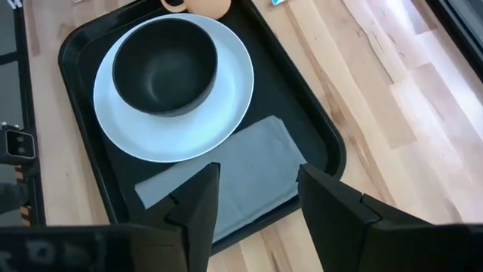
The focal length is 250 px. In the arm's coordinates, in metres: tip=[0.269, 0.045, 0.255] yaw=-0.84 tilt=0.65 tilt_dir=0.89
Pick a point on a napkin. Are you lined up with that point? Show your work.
Napkin: pixel (227, 170)
Where the gripper would land if lowered straight down: (269, 197)
Gap right in the picture ≈ -0.061 m
Gap up in the picture ≈ 0.040 m
Picture right, in the arm's axes = (cos(yaw), sin(yaw)) = (cos(-0.84), sin(-0.84)) = (0.667, -0.745)
Picture up, in the arm's axes = (-sin(yaw), cos(yaw)) = (0.745, 0.667)
Move = gap right × picture right + gap up × picture up = -0.061 × (0.667, -0.745) + 0.040 × (0.745, 0.667) = (-0.011, 0.072) m
New position = tip + move = (0.269, 0.045) + (-0.011, 0.072) = (0.258, 0.117) m
Distance to move = √((-0.011)² + 0.072²) = 0.073 m
Lined up (within 0.02 m)? 0.073 ≥ 0.02, so no
